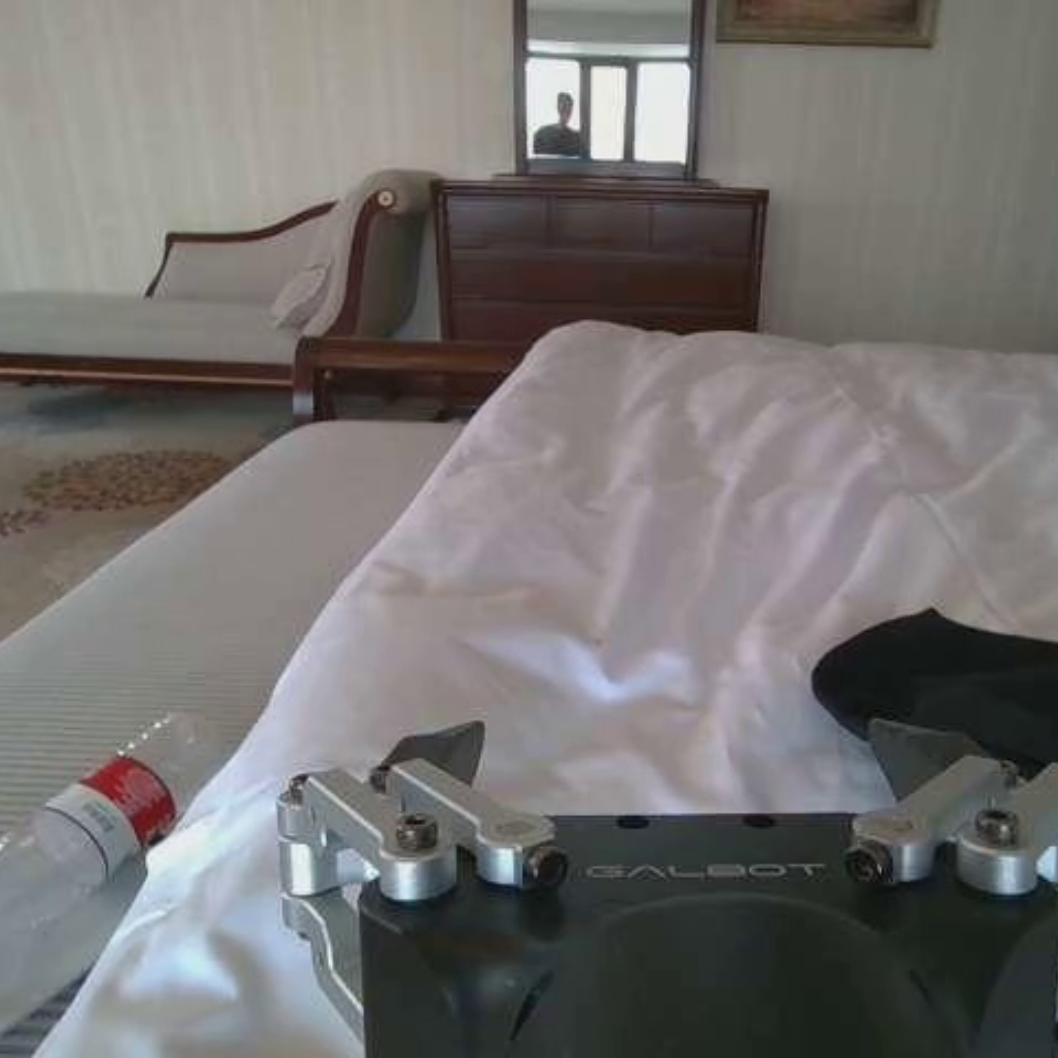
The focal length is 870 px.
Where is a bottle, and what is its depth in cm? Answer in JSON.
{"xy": [91, 827], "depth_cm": 56.2}
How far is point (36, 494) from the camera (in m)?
2.475
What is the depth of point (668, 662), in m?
0.556
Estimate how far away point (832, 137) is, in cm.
332.2
